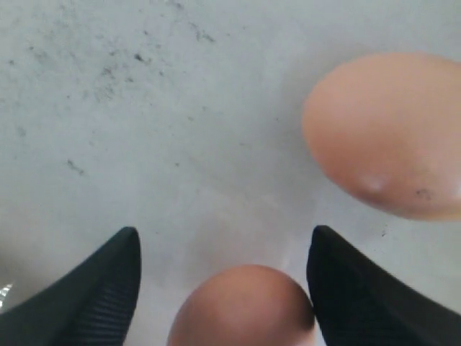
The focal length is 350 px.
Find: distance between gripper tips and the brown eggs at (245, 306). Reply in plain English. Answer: From the fingertips, the distance to the brown eggs at (245, 306) comes to 24 millimetres.
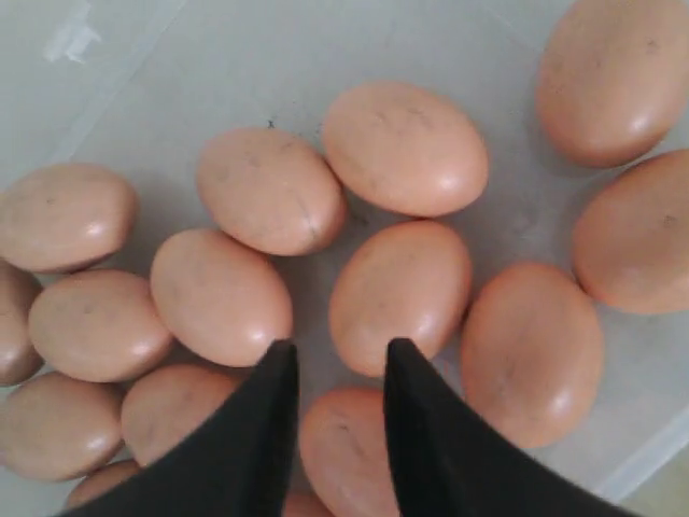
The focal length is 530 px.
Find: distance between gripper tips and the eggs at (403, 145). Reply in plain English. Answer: From the fingertips, the distance to the eggs at (403, 145) comes to 76 millimetres.
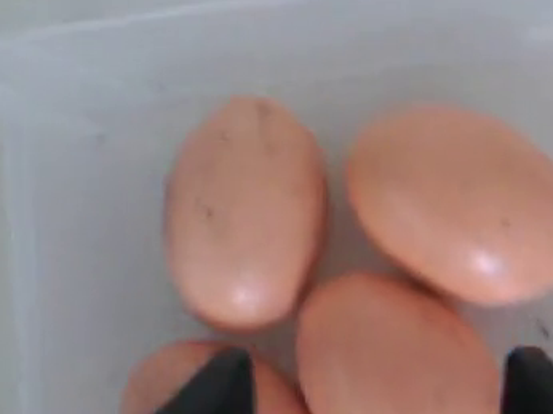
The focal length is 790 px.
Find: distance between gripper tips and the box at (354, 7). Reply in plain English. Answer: From the fingertips, the distance to the box at (354, 7) comes to 129 millimetres.
